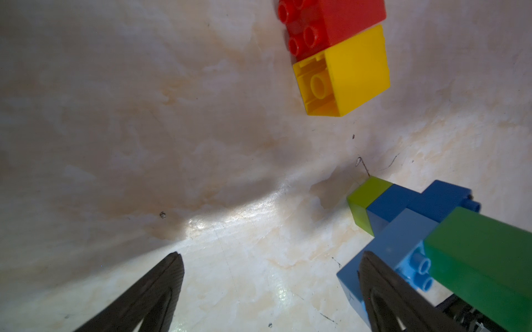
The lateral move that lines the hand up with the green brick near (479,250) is 10.1 cm right.
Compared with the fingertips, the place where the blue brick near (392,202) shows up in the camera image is higher.
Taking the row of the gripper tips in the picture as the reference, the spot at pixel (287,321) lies below it.
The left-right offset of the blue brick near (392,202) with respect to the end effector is 8.8 cm right.
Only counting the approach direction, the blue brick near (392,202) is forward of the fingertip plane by 4.2 cm.
